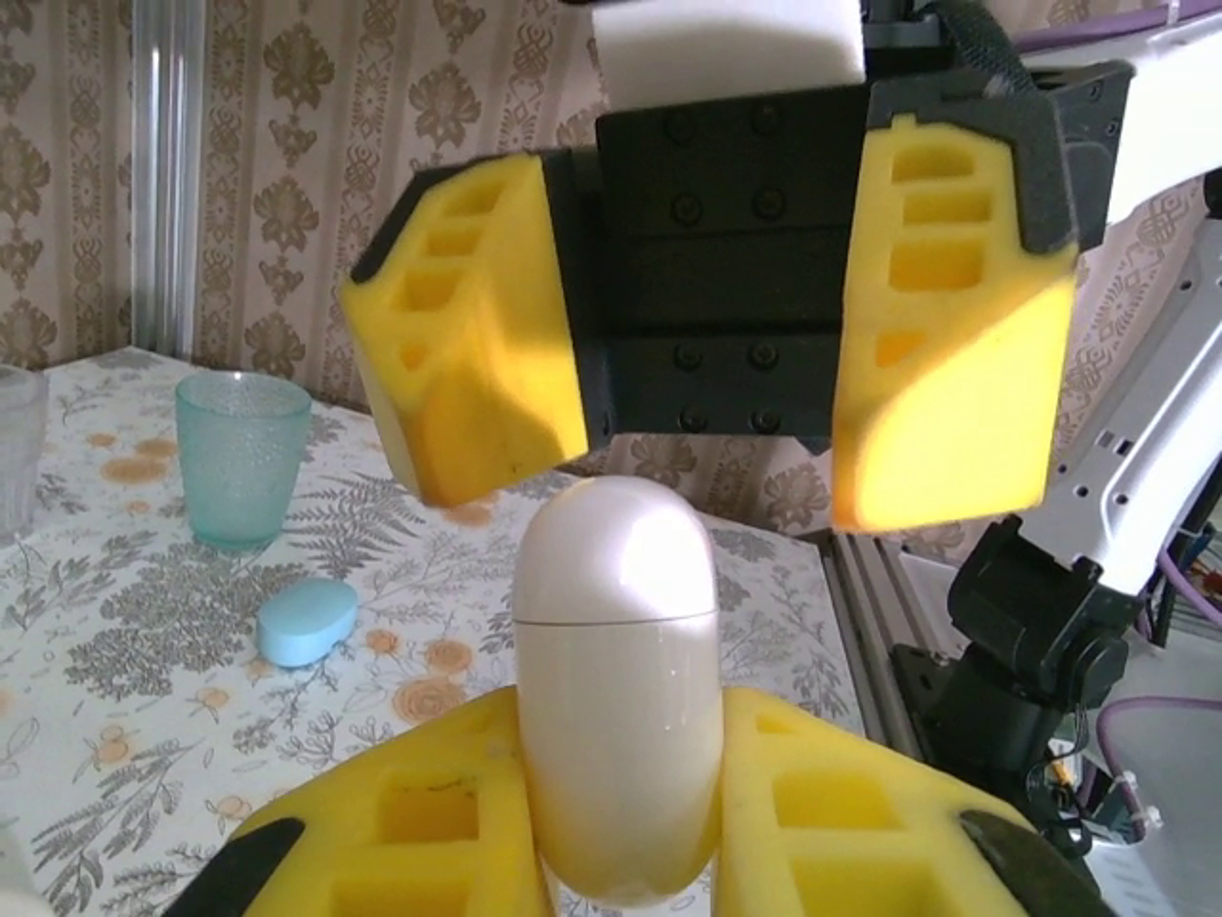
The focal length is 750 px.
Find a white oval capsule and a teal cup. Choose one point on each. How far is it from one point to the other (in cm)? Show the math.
White oval capsule: pixel (615, 633), depth ≈ 6.7 cm
Teal cup: pixel (241, 461), depth ≈ 44.3 cm
Offset across the image ≈ 22.5 cm
Depth offset = 44.3 − 6.7 = 37.6 cm
Distance = √(offset across the image² + depth offset²) = √(22.5² + 37.6²) = 43.8 cm
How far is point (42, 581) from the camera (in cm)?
40.6
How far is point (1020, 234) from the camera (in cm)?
8.8
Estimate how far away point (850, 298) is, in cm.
8.7
